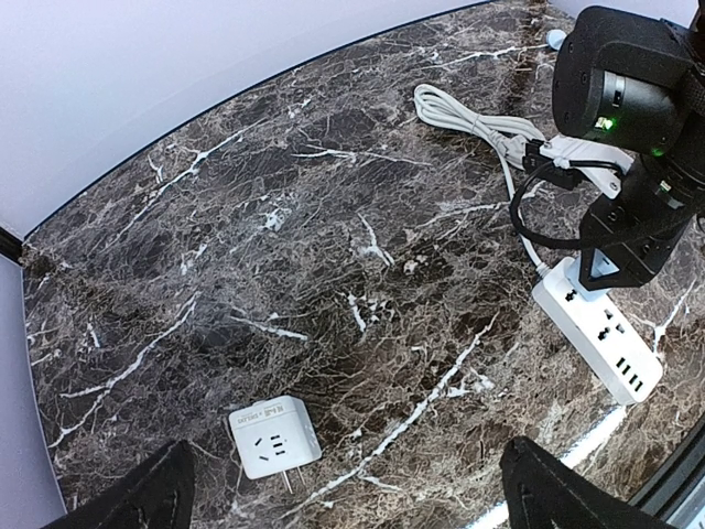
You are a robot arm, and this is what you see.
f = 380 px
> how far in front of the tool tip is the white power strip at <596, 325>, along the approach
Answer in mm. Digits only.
182
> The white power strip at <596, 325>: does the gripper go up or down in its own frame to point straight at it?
down
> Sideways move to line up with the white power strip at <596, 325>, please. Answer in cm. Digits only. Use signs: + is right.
22.9
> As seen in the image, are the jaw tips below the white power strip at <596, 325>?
yes
